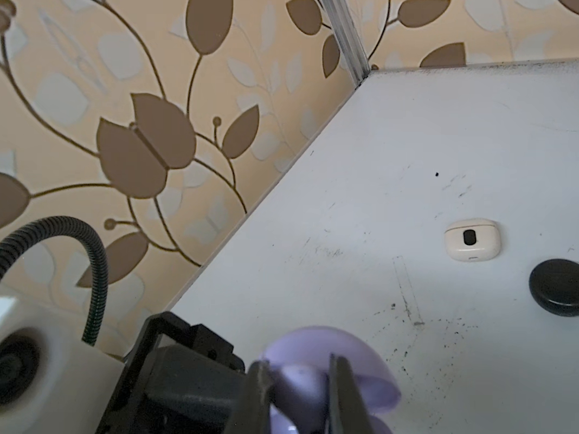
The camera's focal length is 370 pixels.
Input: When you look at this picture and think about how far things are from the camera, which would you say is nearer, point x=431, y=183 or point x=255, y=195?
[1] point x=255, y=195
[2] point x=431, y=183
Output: [2] point x=431, y=183
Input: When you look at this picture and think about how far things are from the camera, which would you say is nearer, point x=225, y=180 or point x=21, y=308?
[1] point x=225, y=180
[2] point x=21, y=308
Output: [2] point x=21, y=308
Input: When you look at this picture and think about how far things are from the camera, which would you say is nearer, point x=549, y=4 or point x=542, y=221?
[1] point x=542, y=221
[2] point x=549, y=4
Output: [1] point x=542, y=221
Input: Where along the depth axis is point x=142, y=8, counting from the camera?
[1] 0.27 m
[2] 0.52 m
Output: [2] 0.52 m
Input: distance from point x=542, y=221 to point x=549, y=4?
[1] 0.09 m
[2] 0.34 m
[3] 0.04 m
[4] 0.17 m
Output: [2] 0.34 m
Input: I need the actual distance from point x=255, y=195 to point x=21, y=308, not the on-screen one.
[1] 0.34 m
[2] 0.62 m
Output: [2] 0.62 m
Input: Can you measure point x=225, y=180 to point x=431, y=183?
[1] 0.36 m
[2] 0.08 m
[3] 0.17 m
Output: [1] 0.36 m
